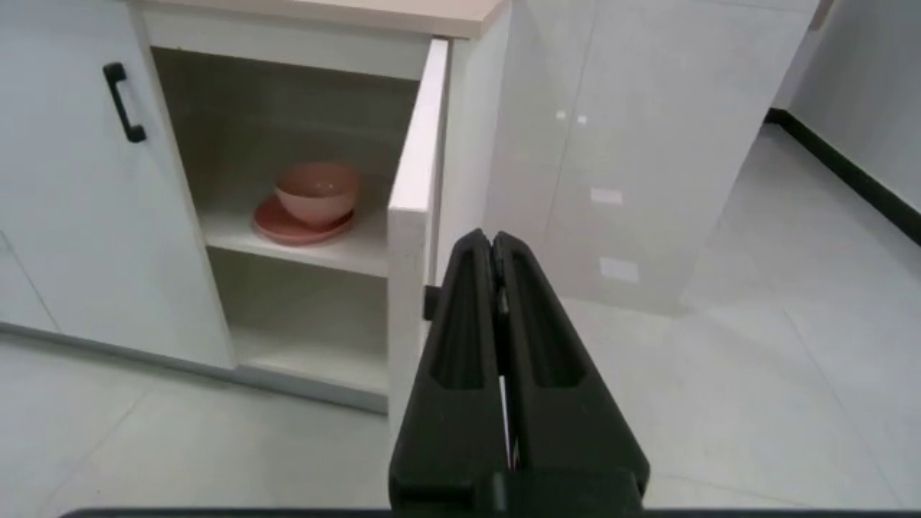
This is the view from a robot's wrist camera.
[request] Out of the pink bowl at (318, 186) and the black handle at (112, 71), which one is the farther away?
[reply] The pink bowl.
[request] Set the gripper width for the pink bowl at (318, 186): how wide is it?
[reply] 5.0 in.
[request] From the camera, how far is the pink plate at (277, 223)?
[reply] 31.6 in.
